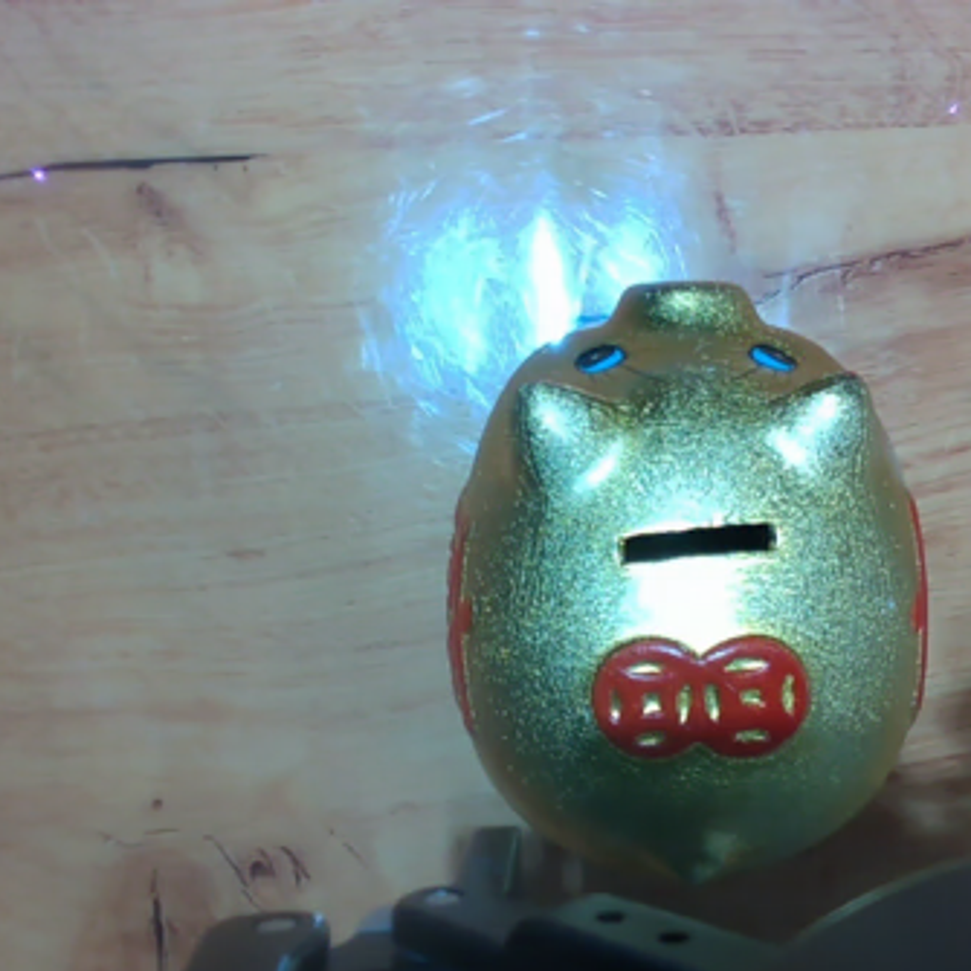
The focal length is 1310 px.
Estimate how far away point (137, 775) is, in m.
0.429
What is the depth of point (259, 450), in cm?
42.6
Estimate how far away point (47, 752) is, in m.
0.428
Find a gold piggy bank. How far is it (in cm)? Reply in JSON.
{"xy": [688, 560], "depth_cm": 30.8}
